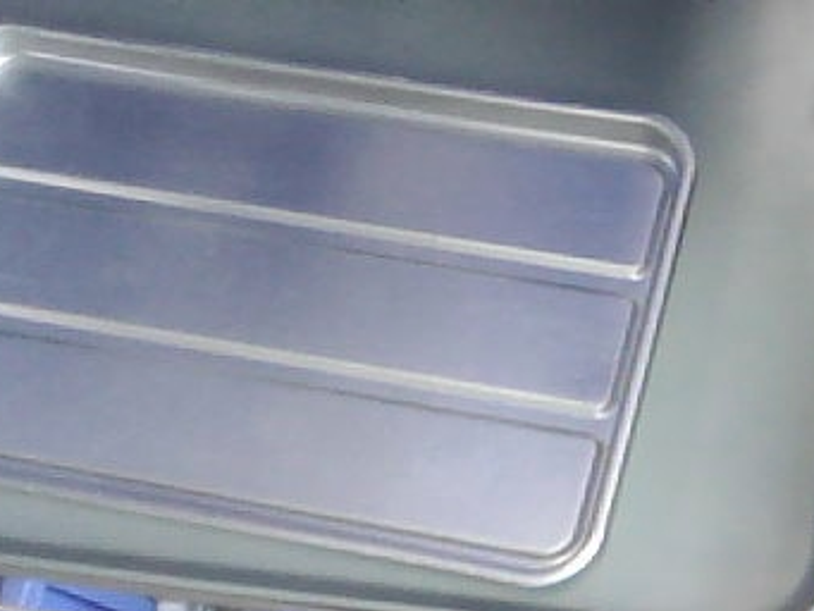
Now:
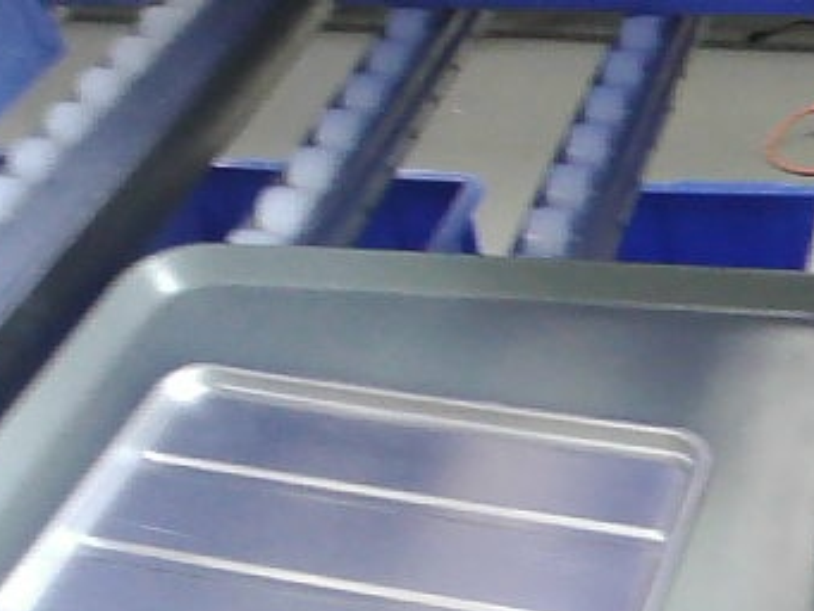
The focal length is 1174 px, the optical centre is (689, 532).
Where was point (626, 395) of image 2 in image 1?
[576, 57]
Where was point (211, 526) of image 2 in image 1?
[58, 268]
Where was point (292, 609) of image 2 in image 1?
[182, 388]
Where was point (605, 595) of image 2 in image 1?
[574, 361]
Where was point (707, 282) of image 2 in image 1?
out of view
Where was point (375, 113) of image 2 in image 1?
out of view
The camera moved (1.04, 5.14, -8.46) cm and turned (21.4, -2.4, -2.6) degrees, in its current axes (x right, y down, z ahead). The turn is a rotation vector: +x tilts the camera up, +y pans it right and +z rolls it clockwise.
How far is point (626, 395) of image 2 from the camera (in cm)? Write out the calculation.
In image 1: (576, 57)
Lens distortion: small
With the camera's turn undone = (576, 57) rotated by (-21.4, 2.4, 2.6) degrees = (643, 517)
Disparity in y = 517 - 395 = 122 px
Pixels from centre = 517 - 532 = -15 px
Depth = (focal length * move down - pixels from centre * move ahead) / disparity = (1174 * 5.14 - (-15) * (-8.46)) / 122 = (6034.36 - 126.9) / 122 = 5907.46 / 122 = 48.4 cm
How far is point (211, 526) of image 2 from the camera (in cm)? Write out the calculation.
In image 1: (58, 268)
Lens distortion: small
With the camera's turn undone = (58, 268) rotated by (-21.4, 2.4, 2.6) degrees = (133, 687)
Disparity in y = 687 - 526 = 161 px
Pixels from centre = 687 - 532 = 155 px
Depth = (focal length * move down - pixels from centre * move ahead) / disparity = (1174 * 5.14 - 155 * (-8.46)) / 161 = (6034.36 - (-1311.3)) / 161 = 7345.66 / 161 = 45.6 cm
